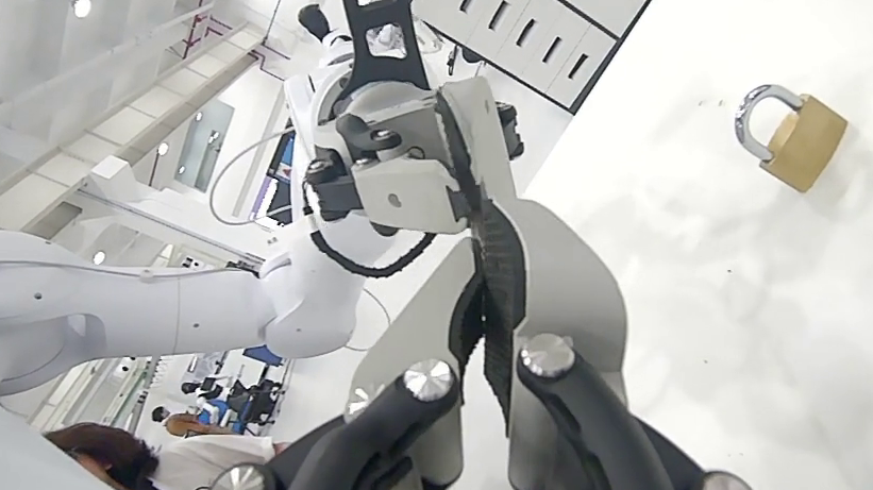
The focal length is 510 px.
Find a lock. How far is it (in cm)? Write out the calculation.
Position in the image: (804, 140)
Edges: (761, 167), (810, 95)
Apparent size = sqrt((810 - 761)**2 + (167 - 95)**2) = 87 px
Physical size ~ 4.4 cm
Distance from the camera = focal length * physical size / apparent size = 510 * 4.4 / 87 = 25.8 cm
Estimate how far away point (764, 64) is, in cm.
34.7
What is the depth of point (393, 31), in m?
0.277
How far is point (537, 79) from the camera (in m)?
2.082
